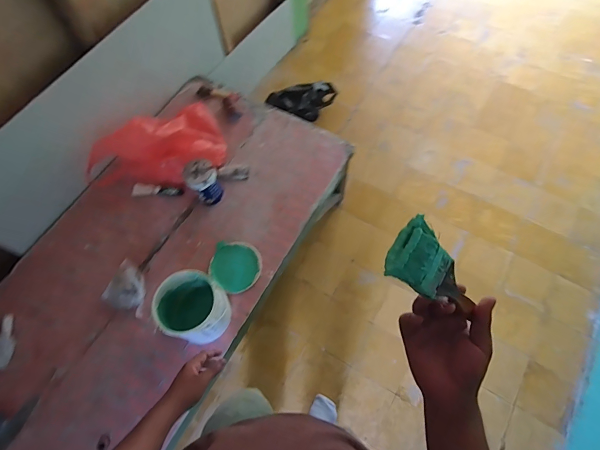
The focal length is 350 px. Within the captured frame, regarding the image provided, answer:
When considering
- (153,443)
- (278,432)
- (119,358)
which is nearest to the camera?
(278,432)

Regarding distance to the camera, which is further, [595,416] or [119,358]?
[595,416]

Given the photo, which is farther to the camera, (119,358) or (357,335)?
(357,335)

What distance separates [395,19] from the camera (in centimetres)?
226.2

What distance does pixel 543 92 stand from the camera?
188.2 cm

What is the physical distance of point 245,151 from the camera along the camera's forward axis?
1420 mm

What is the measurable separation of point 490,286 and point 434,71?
126.0 cm

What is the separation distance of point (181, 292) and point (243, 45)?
1357mm

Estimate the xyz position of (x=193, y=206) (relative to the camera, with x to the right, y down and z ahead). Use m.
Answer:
(-0.401, -0.068, 1.322)

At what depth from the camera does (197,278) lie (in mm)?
1063

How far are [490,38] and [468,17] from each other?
0.716 feet

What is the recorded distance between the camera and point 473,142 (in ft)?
6.14

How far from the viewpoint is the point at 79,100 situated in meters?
1.18

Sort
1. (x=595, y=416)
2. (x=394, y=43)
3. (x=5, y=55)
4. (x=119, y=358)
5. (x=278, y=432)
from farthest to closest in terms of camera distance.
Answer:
(x=394, y=43) → (x=595, y=416) → (x=119, y=358) → (x=5, y=55) → (x=278, y=432)

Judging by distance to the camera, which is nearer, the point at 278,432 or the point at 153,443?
the point at 278,432

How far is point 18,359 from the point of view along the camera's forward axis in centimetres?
107.7

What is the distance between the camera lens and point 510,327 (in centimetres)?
144.2

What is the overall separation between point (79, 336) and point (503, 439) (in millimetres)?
1552

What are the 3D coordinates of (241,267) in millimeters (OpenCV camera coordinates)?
(-199, 146, 1199)

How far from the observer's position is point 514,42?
217.2 cm

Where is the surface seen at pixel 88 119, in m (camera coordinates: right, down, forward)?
(-0.743, -0.372, 1.236)

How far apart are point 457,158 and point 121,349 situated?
1.76m

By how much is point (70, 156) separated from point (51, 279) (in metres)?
0.43
